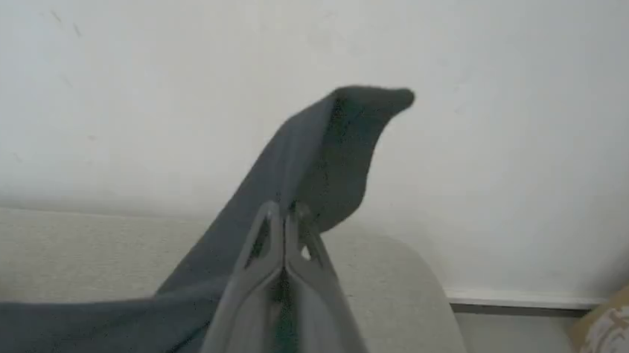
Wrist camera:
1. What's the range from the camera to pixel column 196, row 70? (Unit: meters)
Roughly 0.408 meters from the viewpoint.
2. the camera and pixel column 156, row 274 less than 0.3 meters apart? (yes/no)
No.
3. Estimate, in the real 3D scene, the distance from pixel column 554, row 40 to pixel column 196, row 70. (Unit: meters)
About 0.387 meters.
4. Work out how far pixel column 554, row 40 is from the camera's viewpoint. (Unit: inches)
15.4 inches or so.
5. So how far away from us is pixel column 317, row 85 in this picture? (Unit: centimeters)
42.5 centimeters, roughly.
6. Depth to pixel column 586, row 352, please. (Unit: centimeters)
It's roughly 73.6 centimeters from the lens.
